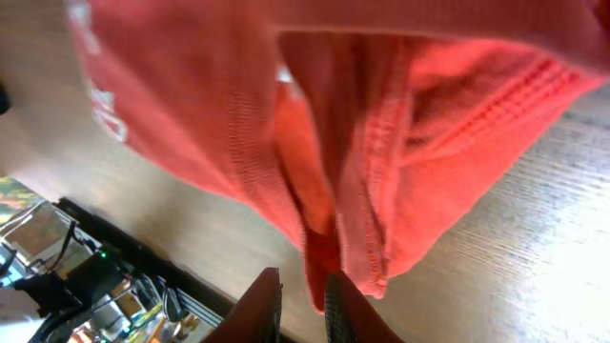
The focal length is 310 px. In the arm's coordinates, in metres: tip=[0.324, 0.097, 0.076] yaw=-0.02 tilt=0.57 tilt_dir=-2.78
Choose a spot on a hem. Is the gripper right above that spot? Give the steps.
Hem: at (382, 171)
Where the gripper would land: (379, 169)
Gap right in the image ≈ 0.001 m
Gap up in the image ≈ -0.001 m
Image right, in the arm's axes = (cos(yaw), sin(yaw)) = (cos(-0.02), sin(-0.02)) = (1.000, -0.020)
Image up, in the arm's axes = (-sin(yaw), cos(yaw)) = (0.020, 1.000)
Move = gap right × image right + gap up × image up = 0.001 × (1.000, -0.020) + (-0.001) × (0.020, 1.000) = (0.001, -0.001) m
Goal = tip + move = (0.324, 0.097) + (0.001, -0.001) = (0.325, 0.096) m
Distance to move = √(0.001² + (-0.001)²) = 0.001 m
Lined up (within 0.02 m)? 0.001 < 0.02, so yes
